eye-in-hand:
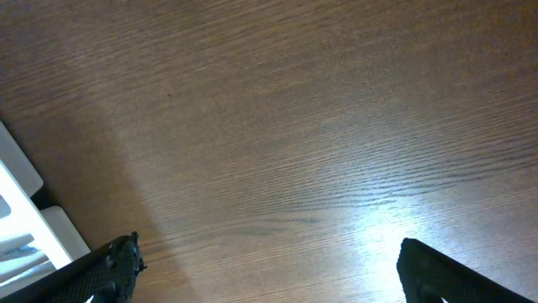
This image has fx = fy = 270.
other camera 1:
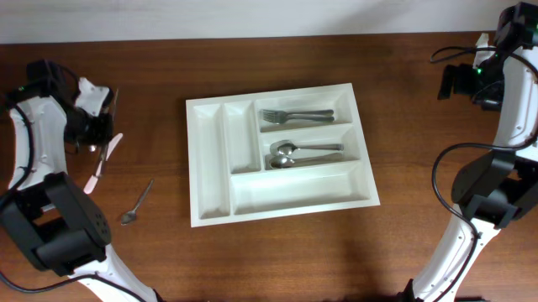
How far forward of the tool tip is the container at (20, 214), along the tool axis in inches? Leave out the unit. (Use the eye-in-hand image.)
4.0

